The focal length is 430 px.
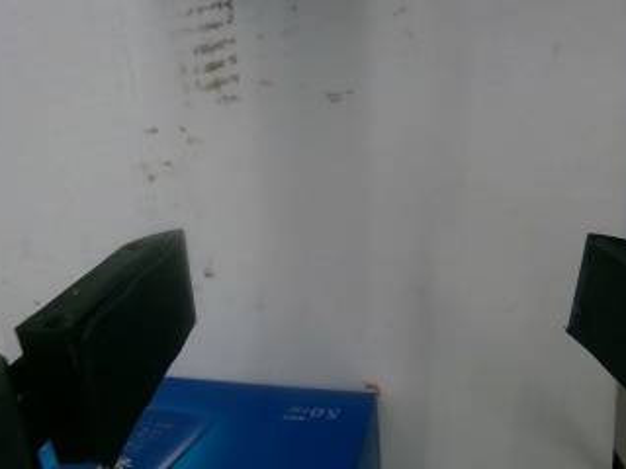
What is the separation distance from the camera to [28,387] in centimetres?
6.5

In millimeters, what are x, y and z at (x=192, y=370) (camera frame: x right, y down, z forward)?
(-87, 99, 314)

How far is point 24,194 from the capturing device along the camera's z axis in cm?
32.8

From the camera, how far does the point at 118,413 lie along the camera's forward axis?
0.072 meters

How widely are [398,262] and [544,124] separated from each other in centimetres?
11.3

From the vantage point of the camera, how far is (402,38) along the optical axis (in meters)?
0.237

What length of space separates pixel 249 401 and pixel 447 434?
0.429 ft

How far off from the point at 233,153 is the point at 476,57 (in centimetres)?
15.5

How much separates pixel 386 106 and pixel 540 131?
87 mm

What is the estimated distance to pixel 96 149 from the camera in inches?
11.96

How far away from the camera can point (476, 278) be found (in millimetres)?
248

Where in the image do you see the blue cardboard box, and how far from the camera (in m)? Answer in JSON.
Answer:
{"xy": [267, 430], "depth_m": 0.250}

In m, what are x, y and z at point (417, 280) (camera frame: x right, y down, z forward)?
(0.065, 0.028, 0.258)

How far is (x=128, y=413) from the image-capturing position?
7.5 centimetres

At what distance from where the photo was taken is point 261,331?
0.293 metres

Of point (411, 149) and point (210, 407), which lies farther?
point (210, 407)

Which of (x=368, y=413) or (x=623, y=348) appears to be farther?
(x=368, y=413)

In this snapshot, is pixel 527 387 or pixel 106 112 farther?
pixel 106 112
